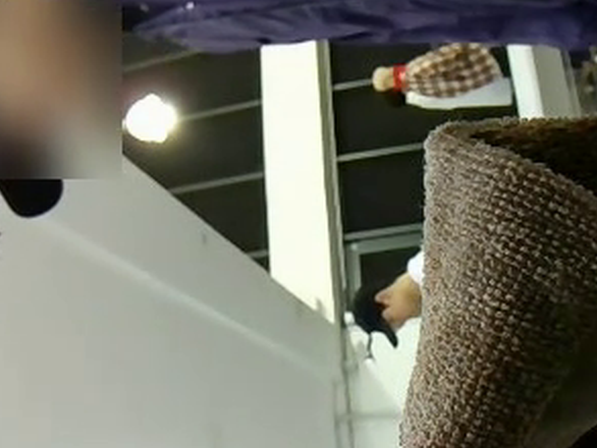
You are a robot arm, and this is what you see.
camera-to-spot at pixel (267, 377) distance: 4.6 metres
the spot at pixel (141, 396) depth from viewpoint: 3.1 metres
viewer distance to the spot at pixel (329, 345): 6.1 metres
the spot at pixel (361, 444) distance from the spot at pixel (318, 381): 0.8 metres
